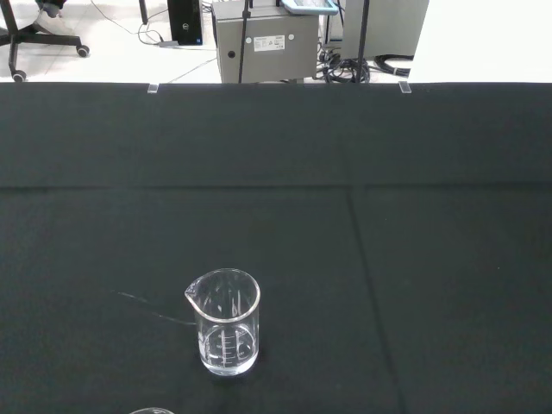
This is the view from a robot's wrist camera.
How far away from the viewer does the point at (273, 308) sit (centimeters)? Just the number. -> 63.1
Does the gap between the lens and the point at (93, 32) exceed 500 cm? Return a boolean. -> False
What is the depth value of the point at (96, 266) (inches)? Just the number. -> 26.7
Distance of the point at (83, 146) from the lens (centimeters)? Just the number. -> 88.4
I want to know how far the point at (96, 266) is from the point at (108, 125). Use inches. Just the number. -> 13.6
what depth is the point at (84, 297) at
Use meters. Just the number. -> 0.639
